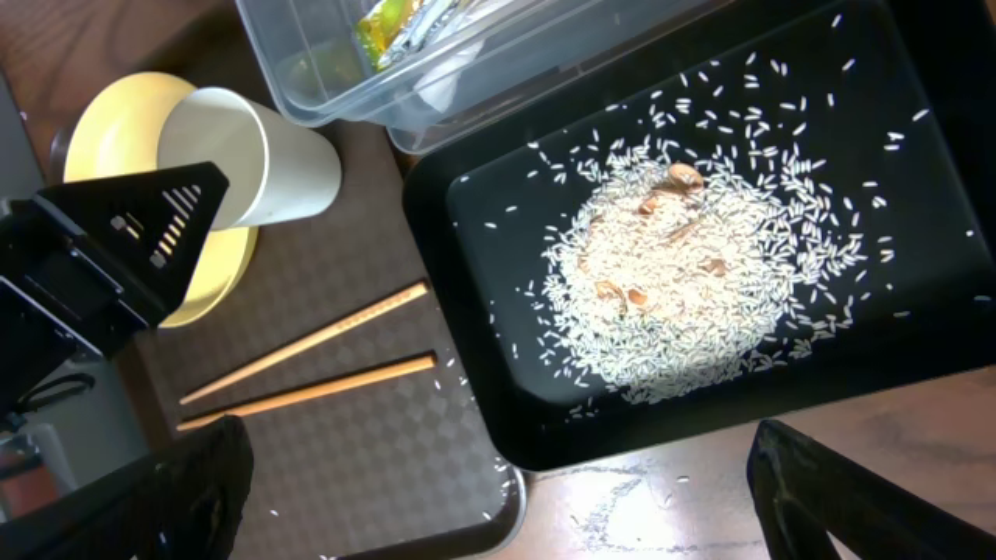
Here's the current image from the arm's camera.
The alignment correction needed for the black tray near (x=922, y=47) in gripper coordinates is 0.199 m right and 0.072 m up.
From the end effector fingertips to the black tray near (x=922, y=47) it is 0.282 m.
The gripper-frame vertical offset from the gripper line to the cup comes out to 0.019 m up.
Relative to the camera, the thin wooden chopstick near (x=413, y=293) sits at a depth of 0.329 m.
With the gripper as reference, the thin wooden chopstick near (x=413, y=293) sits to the left.
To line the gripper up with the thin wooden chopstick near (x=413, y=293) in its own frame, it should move 0.053 m left and 0.075 m down.
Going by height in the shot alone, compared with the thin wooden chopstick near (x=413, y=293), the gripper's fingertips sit lower.
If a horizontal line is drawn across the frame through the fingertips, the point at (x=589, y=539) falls below it.
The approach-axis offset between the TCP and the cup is 0.191 m.
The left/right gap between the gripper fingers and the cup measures 0.115 m left.
